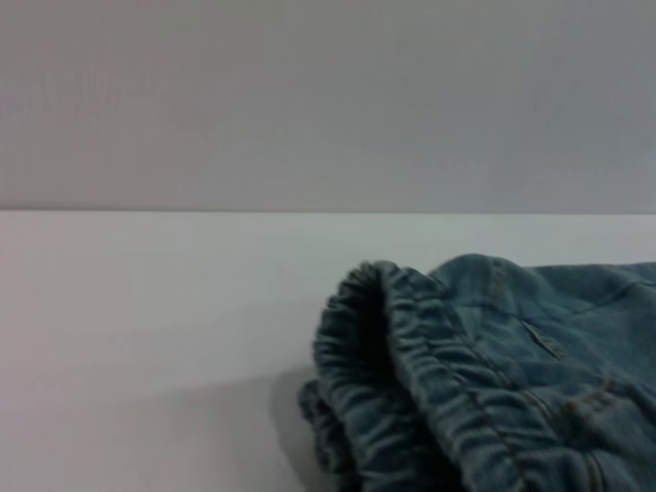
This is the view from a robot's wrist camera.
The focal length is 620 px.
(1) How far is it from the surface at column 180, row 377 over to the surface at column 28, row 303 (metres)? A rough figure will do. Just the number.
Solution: 0.09
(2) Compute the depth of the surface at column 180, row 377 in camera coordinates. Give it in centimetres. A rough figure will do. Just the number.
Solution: 28
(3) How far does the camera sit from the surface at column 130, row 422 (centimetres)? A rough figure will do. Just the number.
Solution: 25
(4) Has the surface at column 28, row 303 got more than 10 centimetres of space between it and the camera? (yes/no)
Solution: yes
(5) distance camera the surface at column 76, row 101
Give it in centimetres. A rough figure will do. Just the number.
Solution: 35
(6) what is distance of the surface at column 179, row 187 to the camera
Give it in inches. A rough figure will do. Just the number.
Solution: 16
